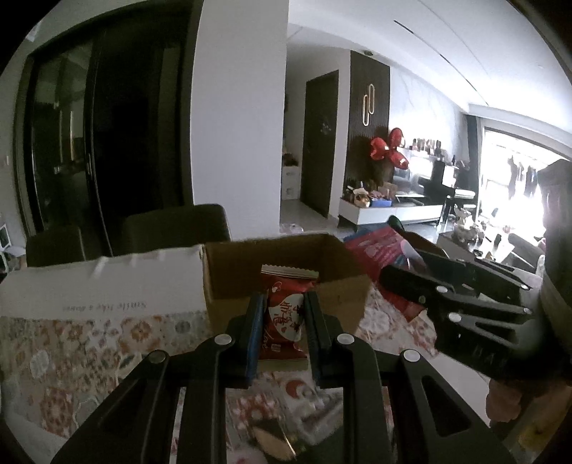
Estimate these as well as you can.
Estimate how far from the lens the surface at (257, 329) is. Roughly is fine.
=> roughly 9 cm
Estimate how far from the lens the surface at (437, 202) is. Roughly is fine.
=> roughly 299 cm
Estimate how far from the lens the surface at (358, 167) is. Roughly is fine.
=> roughly 251 cm
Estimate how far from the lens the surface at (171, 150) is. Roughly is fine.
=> roughly 121 cm
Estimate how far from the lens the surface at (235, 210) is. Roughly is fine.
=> roughly 145 cm
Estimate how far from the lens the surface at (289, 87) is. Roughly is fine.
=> roughly 326 cm
